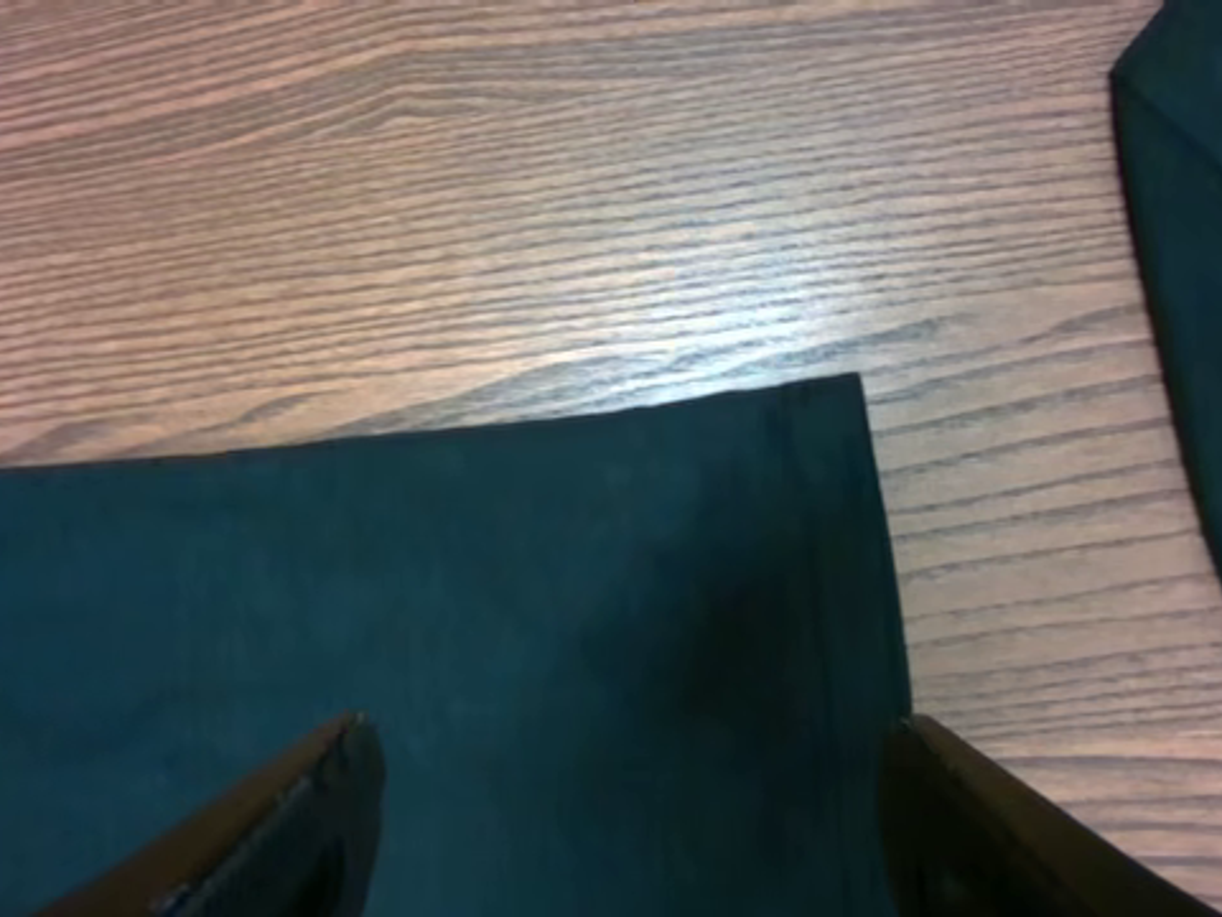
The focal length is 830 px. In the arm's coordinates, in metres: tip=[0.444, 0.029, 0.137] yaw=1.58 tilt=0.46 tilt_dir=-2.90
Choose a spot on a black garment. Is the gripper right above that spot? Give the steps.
Black garment: at (586, 594)
Spot straight below the gripper: (686, 585)
Gap right in the image ≈ -0.029 m
Gap up in the image ≈ -0.003 m
Image right, in the arm's axes = (cos(yaw), sin(yaw)) = (cos(1.58), sin(1.58)) = (-0.009, 1.000)
Image up, in the arm's axes = (-sin(yaw), cos(yaw)) = (-1.000, -0.009)
Move = gap right * image right + gap up * image up = -0.029 * (-0.009, 1.000) + (-0.003) * (-1.000, -0.009) = (0.003, -0.029) m
New position = tip + move = (0.444, 0.029) + (0.003, -0.029) = (0.447, 0.000) m
Distance to move = sqrt(0.003^2 + (-0.029)^2) = 0.029 m
Lined up (within 0.02 m)? 0.029 >= 0.02, so no
